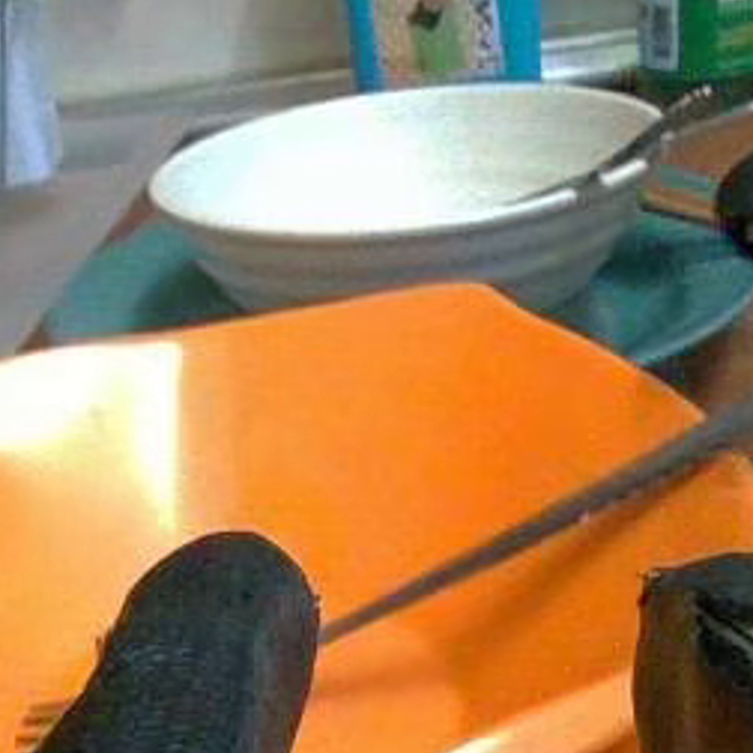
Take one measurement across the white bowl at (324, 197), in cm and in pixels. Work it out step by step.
Actual size ≈ 14.5 cm
Edges: (150, 197), (637, 197)
Apparent size = 637 − 150 = 487 px
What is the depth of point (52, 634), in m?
0.258
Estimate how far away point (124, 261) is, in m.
0.437
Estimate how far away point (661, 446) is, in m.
0.210
